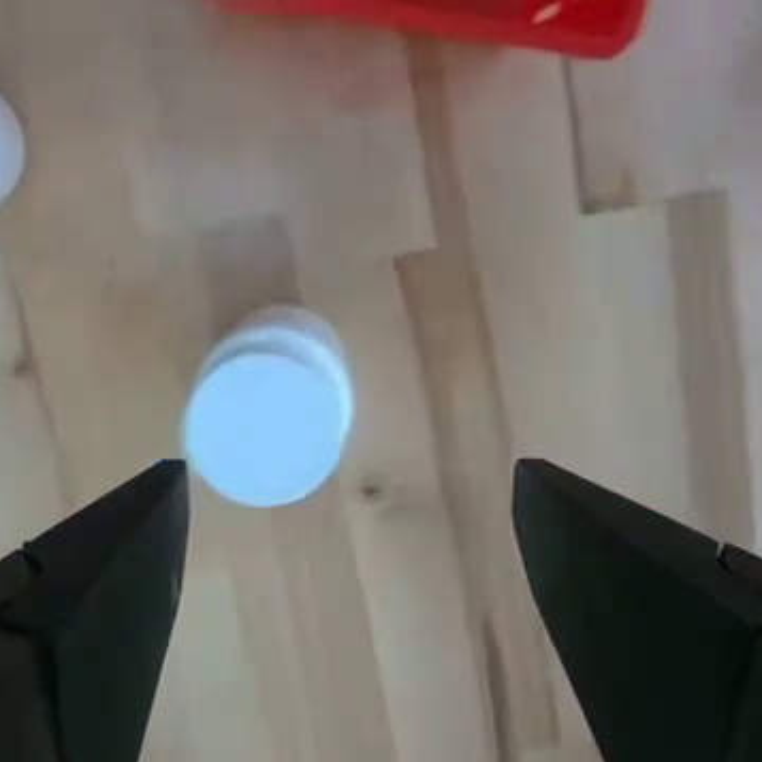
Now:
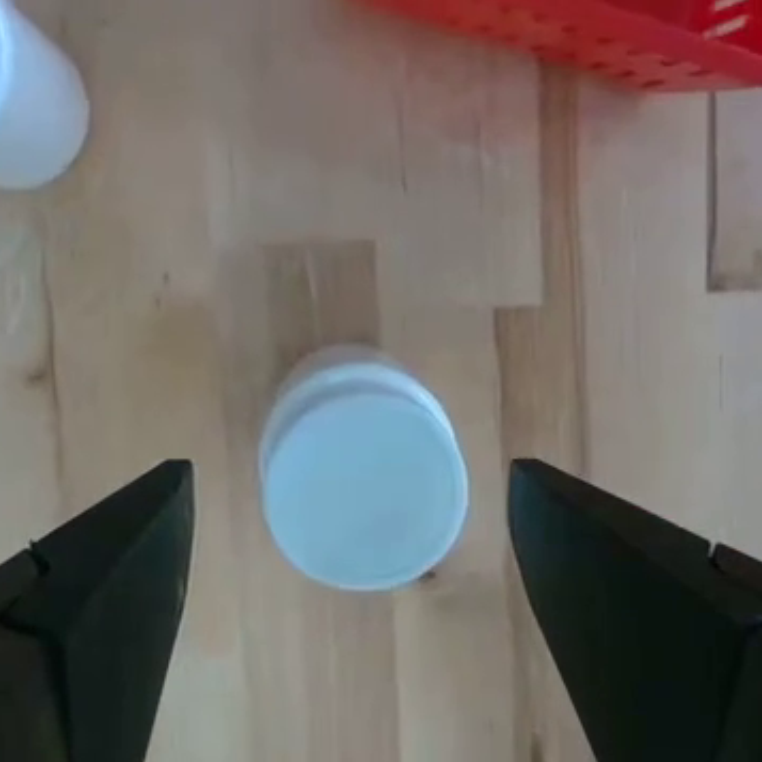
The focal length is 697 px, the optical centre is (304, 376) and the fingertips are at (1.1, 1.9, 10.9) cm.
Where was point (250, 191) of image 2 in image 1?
[169, 185]
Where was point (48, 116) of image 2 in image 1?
out of view
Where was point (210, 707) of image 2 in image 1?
[210, 617]
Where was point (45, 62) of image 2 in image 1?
out of view
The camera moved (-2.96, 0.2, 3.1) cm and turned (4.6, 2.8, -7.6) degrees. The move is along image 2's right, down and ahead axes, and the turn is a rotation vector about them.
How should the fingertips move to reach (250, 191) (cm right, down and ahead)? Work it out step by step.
In image 1: (169, 185)
Lens distortion: small
Without the rotation = (169, 185) rotated by (-4.6, -2.8, 7.6) degrees = (159, 224)
Disparity in x = 159 − 250 = -91 px
Pixels from centre = 159 − 304 = -145 px
Depth = (focal length × move right − pixels from centre × move ahead) ÷ disparity = (697 × (-2.96) − (-145) × 3.1) ÷ (-91) = (-2063.12 − (-449.5)) ÷ (-91) = -1613.62 ÷ (-91) = 17.7 cm
Right of the camera = (x − centre x) × depth ÷ focal length = (250 − 304) × 17.7 ÷ 697 = -1.4 cm
Down from the camera = (y − centre y) × depth ÷ focal length = (191 − 376) × 17.7 ÷ 697 = -4.7 cm
From the fingertips = (right, down, depth) − fingertips = (-1.4, -4.7, 17.7) − (1.1, 1.9, 10.9) = (-2.5, -6.6, 6.8) cm
Between the fingers? no
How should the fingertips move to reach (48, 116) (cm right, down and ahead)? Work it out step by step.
In image 1: out of view, so can't triangulate
Depth by eye ≈ 15.4 cm
Right of the camera = (x − centre x) × depth ÷ focal length = (48 − 304) × 15.4 ÷ 697 = -5.7 cm
Down from the camera = (y − centre y) × depth ÷ focal length = (116 − 376) × 15.4 ÷ 697 = -5.7 cm
From the fingertips = (right, down, depth) − fingertips = (-5.7, -5.7, 15.4) − (1.1, 1.9, 10.9) = (-6.8, -7.6, 4.5) cm
Between the fingers? no
